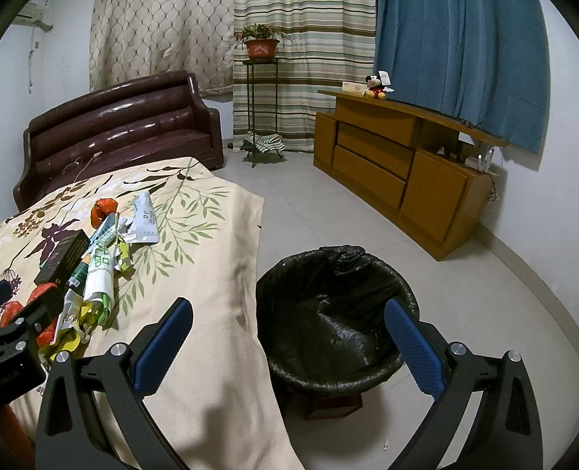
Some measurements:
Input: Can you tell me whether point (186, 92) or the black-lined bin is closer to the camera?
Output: The black-lined bin.
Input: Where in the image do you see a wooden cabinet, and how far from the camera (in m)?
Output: (403, 168), 1.143m
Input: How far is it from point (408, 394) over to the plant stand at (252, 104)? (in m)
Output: Roughly 2.298m.
